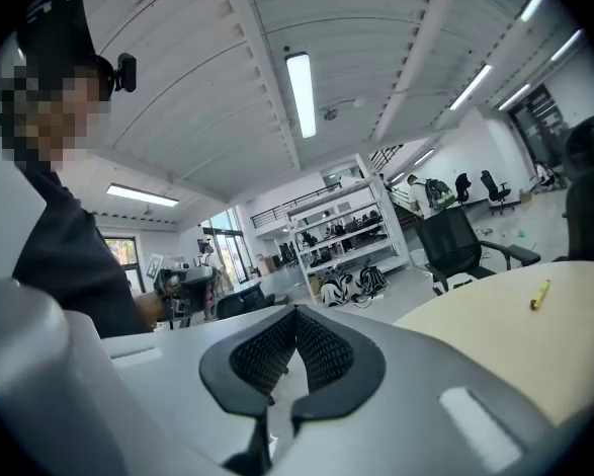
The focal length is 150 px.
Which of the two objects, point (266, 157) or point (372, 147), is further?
point (372, 147)

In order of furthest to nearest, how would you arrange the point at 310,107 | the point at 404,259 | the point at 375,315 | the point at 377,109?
the point at 404,259 → the point at 377,109 → the point at 375,315 → the point at 310,107

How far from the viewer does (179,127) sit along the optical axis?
4.115 feet

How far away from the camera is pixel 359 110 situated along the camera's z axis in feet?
6.504

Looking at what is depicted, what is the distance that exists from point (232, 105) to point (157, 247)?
369.8 cm

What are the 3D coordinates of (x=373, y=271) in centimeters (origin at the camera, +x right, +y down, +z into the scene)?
(121.9, 55.0, 226.0)

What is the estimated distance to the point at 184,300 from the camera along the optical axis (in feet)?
0.916

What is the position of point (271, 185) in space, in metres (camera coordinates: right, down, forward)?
(-0.599, -1.228, 3.439)

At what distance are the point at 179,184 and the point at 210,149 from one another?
0.820 meters

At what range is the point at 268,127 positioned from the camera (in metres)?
1.878

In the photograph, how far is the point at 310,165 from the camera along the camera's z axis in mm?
3244

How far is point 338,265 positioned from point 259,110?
3233mm

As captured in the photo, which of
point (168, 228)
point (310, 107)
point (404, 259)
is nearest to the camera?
point (310, 107)

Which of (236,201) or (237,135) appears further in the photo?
(236,201)

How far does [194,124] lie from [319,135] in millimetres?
2037

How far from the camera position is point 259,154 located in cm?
244.6

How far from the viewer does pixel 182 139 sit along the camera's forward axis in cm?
143.9

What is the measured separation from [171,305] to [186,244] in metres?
4.872

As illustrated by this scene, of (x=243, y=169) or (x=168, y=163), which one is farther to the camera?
(x=243, y=169)

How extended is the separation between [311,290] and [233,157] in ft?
8.861

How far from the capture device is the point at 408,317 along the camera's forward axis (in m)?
0.500

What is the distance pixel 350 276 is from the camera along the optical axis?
2.381 m

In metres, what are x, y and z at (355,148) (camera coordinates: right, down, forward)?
(1.360, -2.051, 3.051)
